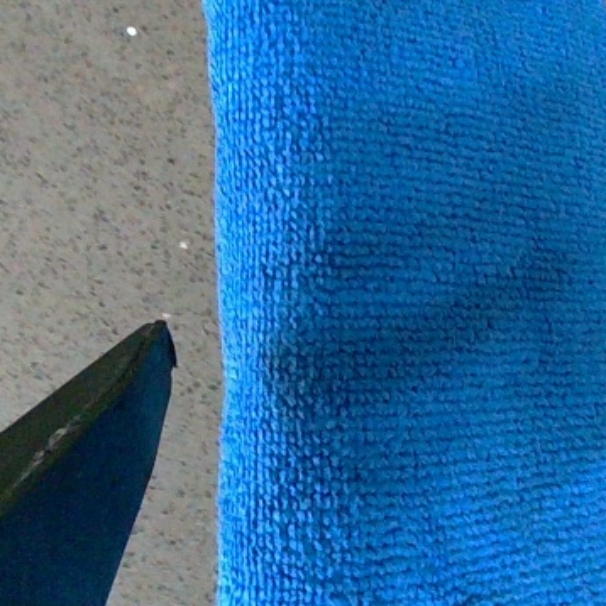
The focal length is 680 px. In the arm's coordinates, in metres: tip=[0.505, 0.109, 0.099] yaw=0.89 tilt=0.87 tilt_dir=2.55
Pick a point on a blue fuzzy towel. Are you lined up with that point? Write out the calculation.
Blue fuzzy towel: at (420, 234)
Going straight down, the gripper lands at: (436, 369)
Gap right in the image ~ -0.002 m
Gap up in the image ~ 0.025 m
Image right, in the arm's axes = (cos(yaw), sin(yaw)) = (cos(0.89), sin(0.89)) = (0.629, 0.777)
Image up, in the arm's axes = (-sin(yaw), cos(yaw)) = (-0.777, 0.629)
Move = gap right * image right + gap up * image up = -0.002 * (0.629, 0.777) + 0.025 * (-0.777, 0.629) = (-0.021, 0.014) m
Target = tip + move = (0.505, 0.109) + (-0.021, 0.014) = (0.484, 0.123) m
Length of the move = sqrt((-0.021)**2 + 0.014**2) = 0.025 m
Lined up (within 0.02 m)? 0.025 >= 0.02, so no
